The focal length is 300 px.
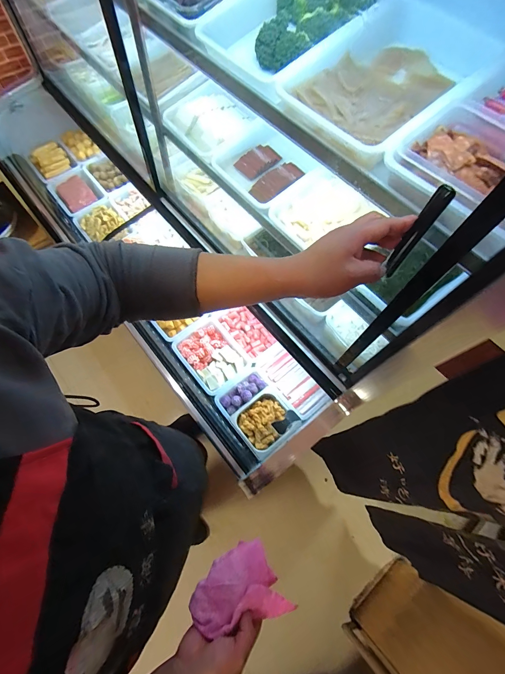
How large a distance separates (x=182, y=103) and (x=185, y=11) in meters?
0.290

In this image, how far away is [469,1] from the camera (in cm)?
46.8

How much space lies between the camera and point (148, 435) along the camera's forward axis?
0.494 metres

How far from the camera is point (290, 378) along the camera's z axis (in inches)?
40.92

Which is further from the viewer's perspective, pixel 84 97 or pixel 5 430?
pixel 84 97

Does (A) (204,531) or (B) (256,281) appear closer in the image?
(B) (256,281)

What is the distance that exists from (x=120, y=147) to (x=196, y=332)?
42.37 inches

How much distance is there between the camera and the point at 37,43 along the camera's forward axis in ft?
3.998

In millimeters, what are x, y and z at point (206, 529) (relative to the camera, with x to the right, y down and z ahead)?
(-203, 830, 1234)

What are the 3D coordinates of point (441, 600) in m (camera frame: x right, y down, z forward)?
(0.628, 0.881, 0.973)

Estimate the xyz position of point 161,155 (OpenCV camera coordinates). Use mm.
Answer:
(-300, -591, 982)

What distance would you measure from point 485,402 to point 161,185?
1112 millimetres

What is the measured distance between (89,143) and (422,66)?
4.759ft

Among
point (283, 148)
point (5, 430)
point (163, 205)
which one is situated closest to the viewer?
point (5, 430)

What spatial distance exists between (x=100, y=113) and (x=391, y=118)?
4.326ft

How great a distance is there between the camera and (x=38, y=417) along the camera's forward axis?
22.3 centimetres

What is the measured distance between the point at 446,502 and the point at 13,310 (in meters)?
0.761

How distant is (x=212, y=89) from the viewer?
81.0 centimetres

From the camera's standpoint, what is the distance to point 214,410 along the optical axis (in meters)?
0.954

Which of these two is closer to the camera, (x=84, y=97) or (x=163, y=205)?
(x=163, y=205)

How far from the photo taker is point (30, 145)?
1420 millimetres

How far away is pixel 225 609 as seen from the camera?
16.82 inches

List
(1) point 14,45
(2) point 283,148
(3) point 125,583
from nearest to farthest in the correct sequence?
(3) point 125,583
(2) point 283,148
(1) point 14,45
